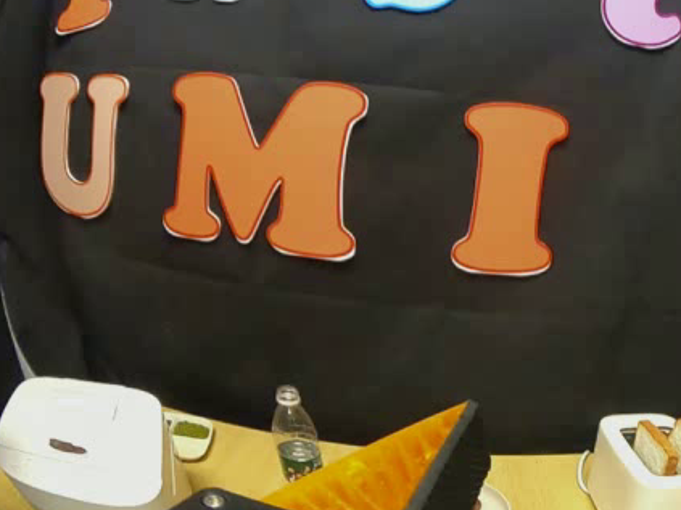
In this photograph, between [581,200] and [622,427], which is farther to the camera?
[581,200]

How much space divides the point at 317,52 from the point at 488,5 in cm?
30.1

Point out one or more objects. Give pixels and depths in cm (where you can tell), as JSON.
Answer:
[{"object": "white toaster", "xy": [656, 485], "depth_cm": 45.6}, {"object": "rice cooker", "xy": [81, 457]}]

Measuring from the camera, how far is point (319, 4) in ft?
2.644

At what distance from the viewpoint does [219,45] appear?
863 millimetres

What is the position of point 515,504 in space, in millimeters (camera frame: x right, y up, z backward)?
(209, -435, -677)

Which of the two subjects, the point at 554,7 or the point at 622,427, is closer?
the point at 622,427

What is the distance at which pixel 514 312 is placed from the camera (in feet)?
2.631

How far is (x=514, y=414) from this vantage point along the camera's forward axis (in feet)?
2.739

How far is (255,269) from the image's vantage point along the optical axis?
910mm

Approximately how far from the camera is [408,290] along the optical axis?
0.842m

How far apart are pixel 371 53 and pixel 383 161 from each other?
20.2cm

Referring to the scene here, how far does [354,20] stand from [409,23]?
3.78 inches

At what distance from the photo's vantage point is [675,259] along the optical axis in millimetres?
718

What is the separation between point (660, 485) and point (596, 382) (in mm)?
355

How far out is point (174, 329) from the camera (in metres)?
0.987

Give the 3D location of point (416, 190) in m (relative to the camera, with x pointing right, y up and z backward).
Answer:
(0.120, 0.115, -0.810)
